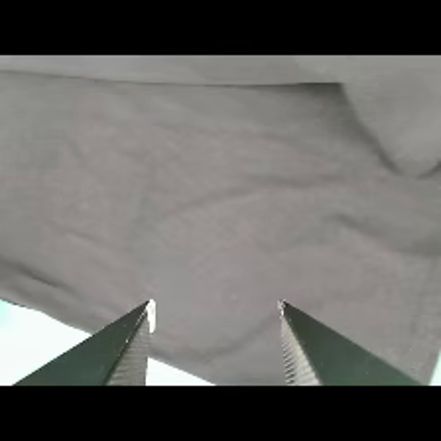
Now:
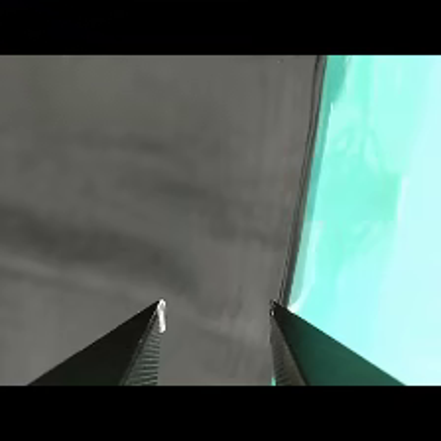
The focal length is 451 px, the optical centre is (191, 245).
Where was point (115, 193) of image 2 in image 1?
[287, 119]
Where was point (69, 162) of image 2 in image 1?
[253, 93]
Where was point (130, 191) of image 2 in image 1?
[301, 118]
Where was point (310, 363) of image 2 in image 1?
on the gripper
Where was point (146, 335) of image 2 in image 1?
on the gripper
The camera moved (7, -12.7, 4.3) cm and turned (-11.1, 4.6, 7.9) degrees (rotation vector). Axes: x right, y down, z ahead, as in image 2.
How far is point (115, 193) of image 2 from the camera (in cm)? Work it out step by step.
In image 1: (287, 119)
Lens distortion: small
Corrected for the turn = (287, 119) rotated by (11.1, -4.6, -7.9) degrees = (230, 10)
Shift in y = 10 − 193 = -183 px
Pixels from centre = 10 − 245 = -235 px
Depth = (focal length × move down − pixels from centre × move ahead) / shift = (451 × (-12.7) − (-235) × 4.3) / (-183) = (-5727.7 − (-1010.5)) / (-183) = -4717.2 / (-183) = 25.8 cm
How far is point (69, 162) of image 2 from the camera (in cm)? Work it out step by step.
In image 1: (253, 93)
Lens distortion: small
Corrected for the turn = (253, 93) rotated by (11.1, -4.6, -7.9) degrees = (191, -16)
Shift in y = -16 − 162 = -178 px
Pixels from centre = -16 − 245 = -261 px
Depth = (focal length × move down − pixels from centre × move ahead) / shift = (451 × (-12.7) − (-261) × 4.3) / (-178) = (-5727.7 − (-1122.3)) / (-178) = -4605.4 / (-178) = 25.9 cm
